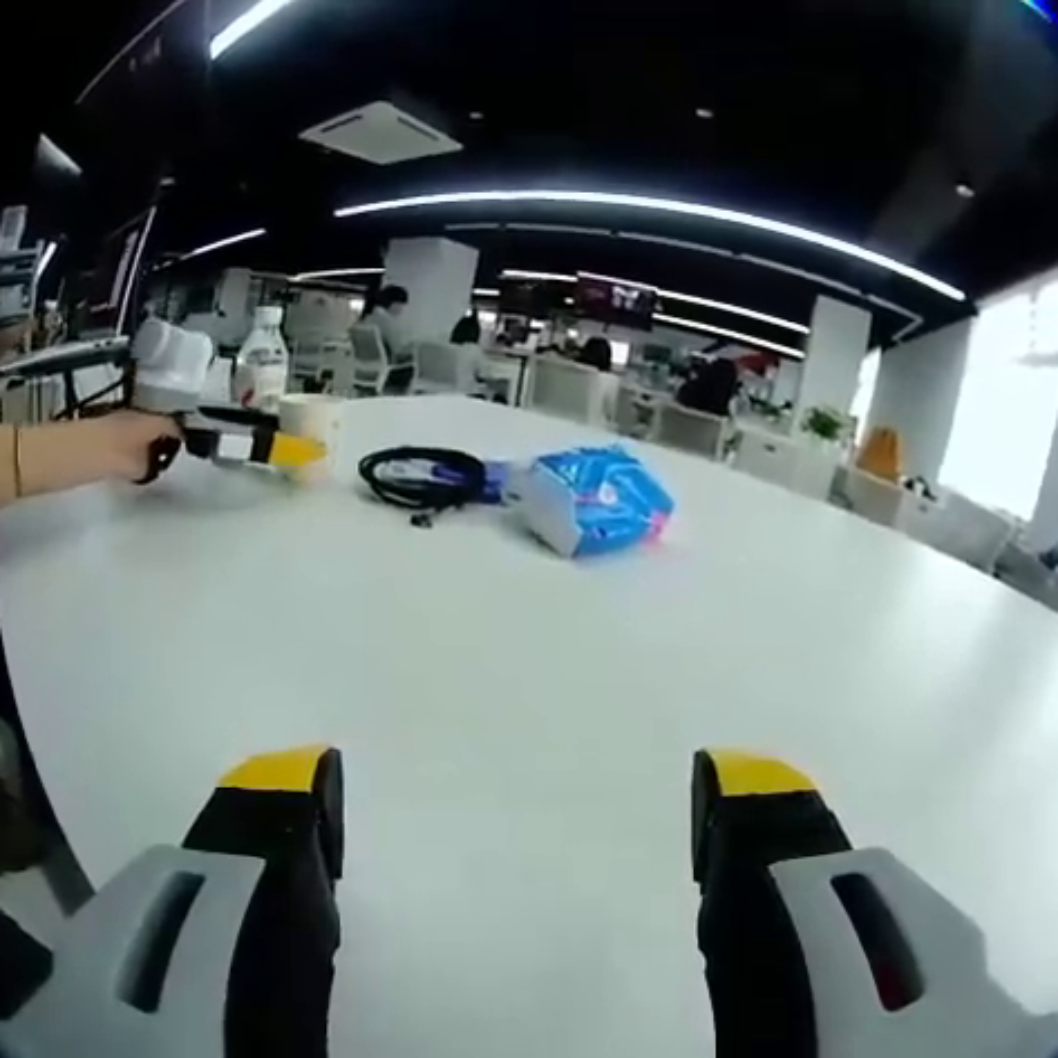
Turning the photo upside down by flipping it top to bottom, on which side would the white paper cup appear, left or right?
left

Which side edge of the image does the blue tissue pack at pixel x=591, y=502 manage to be nearer to than the white paper cup, left or right?
right

